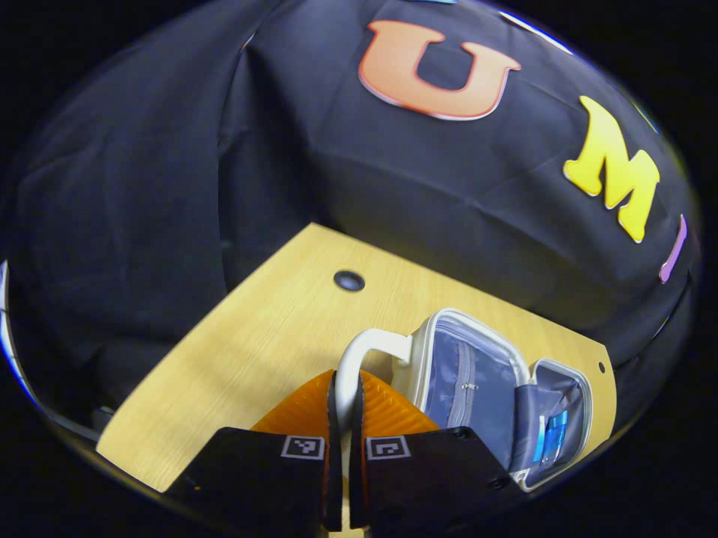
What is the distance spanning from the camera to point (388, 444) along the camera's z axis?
2.36 inches

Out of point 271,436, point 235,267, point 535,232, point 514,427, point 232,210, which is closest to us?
point 271,436

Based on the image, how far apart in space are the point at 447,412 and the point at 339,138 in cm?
49.5

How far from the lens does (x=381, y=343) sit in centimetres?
16.9

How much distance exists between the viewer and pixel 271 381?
0.218 meters

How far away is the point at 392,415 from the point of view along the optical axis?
8.7 centimetres

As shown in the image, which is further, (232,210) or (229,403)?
(232,210)

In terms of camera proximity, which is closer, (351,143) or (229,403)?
(229,403)

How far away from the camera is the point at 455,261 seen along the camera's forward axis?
480 millimetres

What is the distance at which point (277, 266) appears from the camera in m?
0.367

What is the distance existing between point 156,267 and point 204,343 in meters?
0.389

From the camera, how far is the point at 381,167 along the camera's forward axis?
40.9cm

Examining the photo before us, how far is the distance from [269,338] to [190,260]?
1.310 ft

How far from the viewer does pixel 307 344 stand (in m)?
0.272

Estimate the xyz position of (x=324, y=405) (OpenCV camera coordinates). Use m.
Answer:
(-0.016, 0.074, 0.096)

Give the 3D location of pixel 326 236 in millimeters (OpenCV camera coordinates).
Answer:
(-66, -76, 484)

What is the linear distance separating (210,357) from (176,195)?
40.4 cm

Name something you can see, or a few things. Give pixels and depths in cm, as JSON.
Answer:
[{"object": "white loop handle", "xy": [354, 359], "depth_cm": 13.9}, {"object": "light wooden worktop", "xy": [234, 351], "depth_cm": 23.1}]
